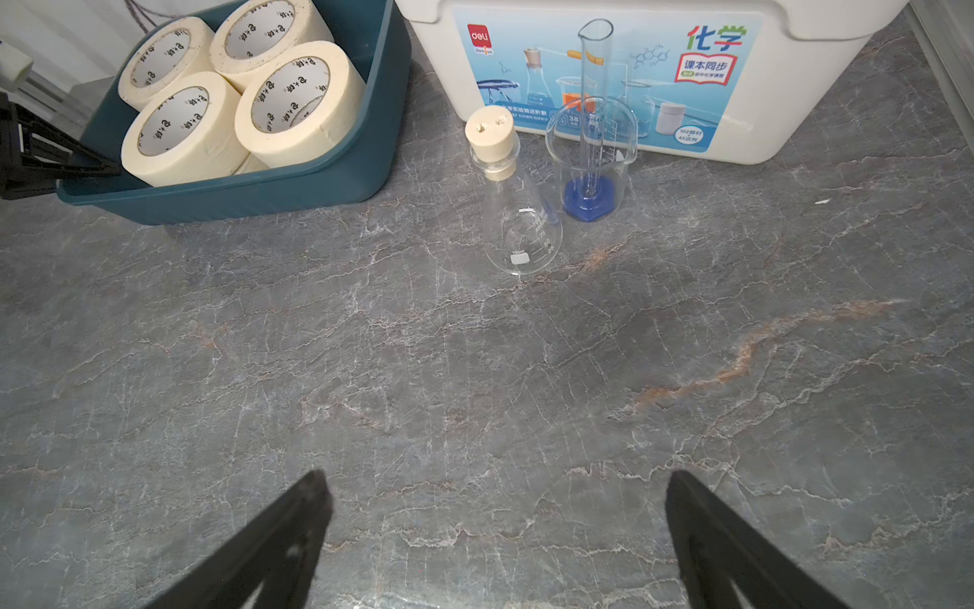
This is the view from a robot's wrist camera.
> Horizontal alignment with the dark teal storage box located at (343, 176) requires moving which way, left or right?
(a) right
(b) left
(b) left
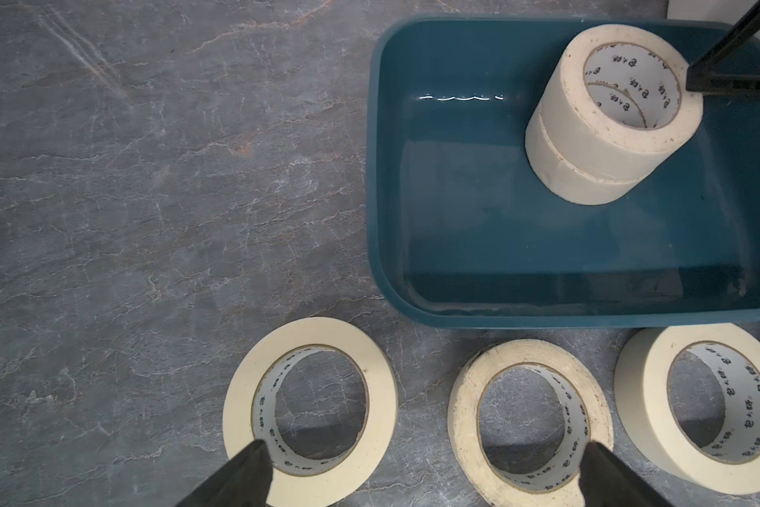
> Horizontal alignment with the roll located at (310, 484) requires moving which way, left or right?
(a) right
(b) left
(b) left
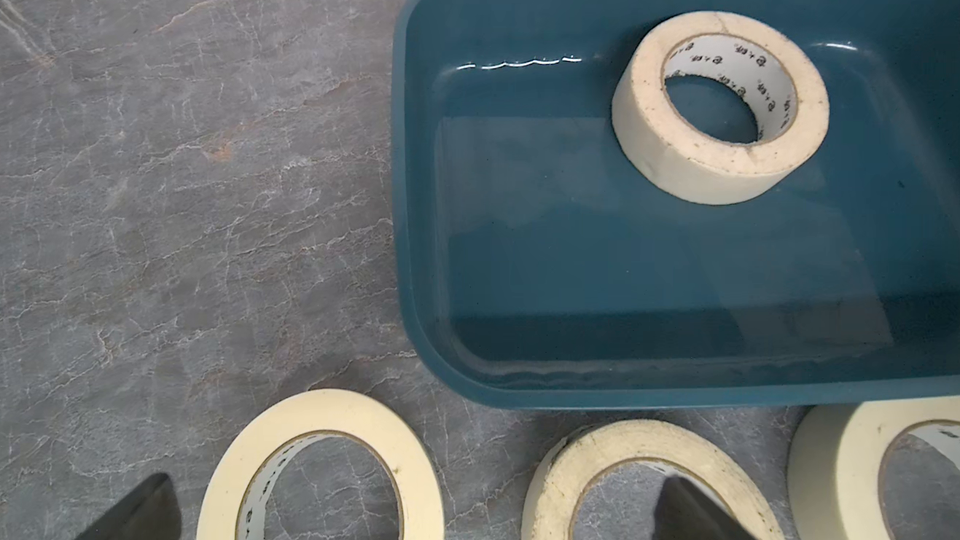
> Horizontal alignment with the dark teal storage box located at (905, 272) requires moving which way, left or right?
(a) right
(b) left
(a) right
